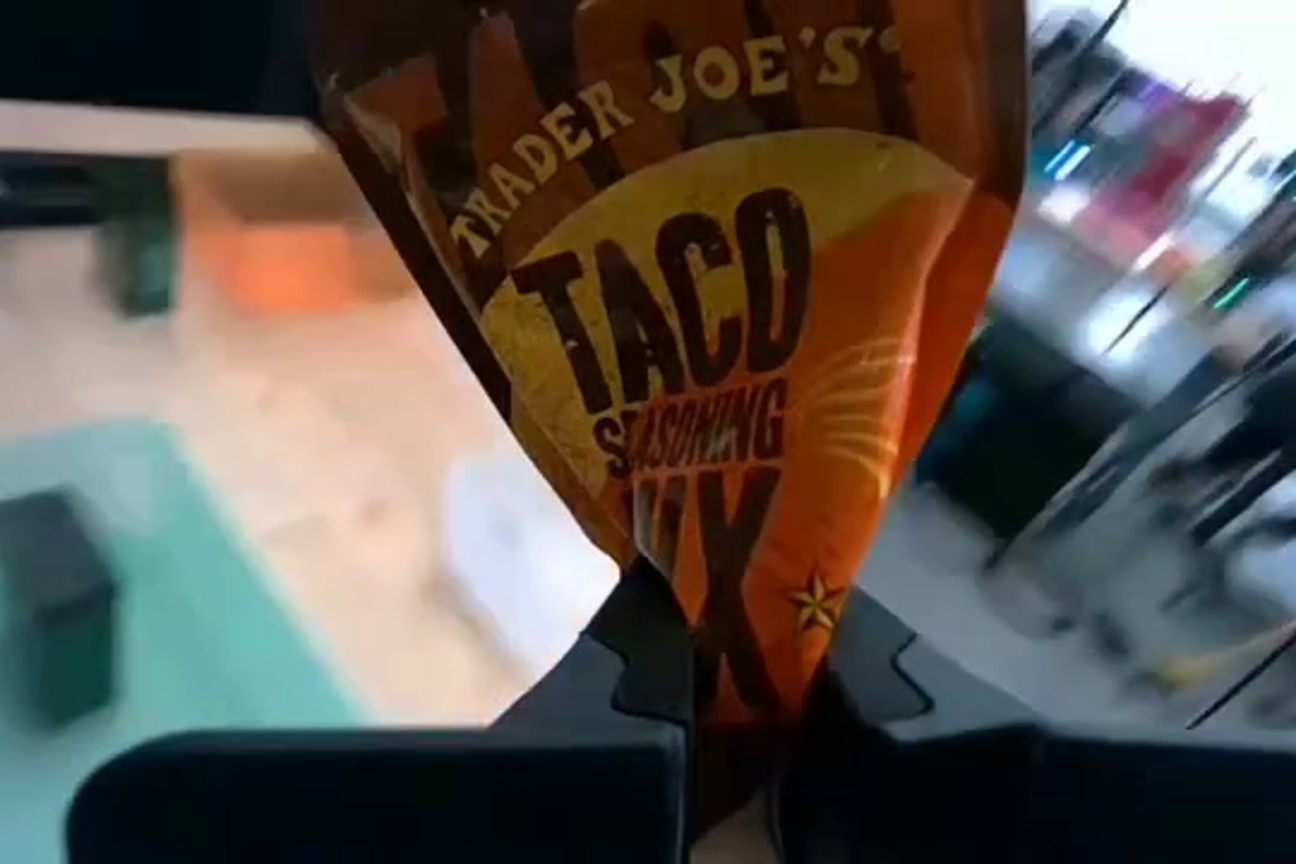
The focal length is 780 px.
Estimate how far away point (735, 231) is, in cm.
8.0
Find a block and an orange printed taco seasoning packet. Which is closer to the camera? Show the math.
Block: at (54, 572), depth ≈ 27.9 cm
Orange printed taco seasoning packet: at (692, 183), depth ≈ 8.1 cm
Depths: 8.1 < 27.9
Answer: orange printed taco seasoning packet
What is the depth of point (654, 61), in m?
0.079
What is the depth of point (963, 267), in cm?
7.6
